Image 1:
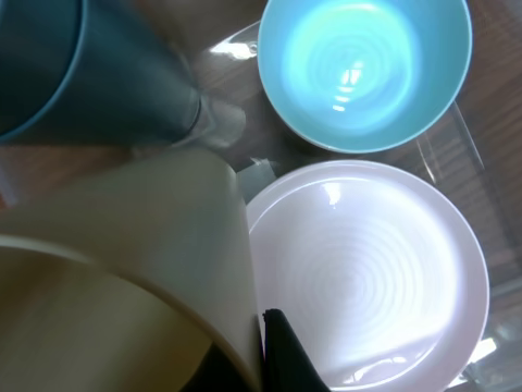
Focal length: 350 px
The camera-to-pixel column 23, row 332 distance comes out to 10 cm.
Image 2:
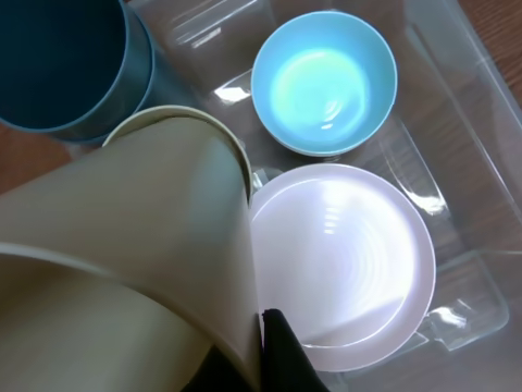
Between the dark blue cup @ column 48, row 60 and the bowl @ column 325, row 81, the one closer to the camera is the dark blue cup.
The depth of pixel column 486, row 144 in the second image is 34 cm.
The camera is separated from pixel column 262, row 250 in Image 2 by 33 cm.
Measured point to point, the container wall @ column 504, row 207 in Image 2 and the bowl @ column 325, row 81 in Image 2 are 21 cm apart.
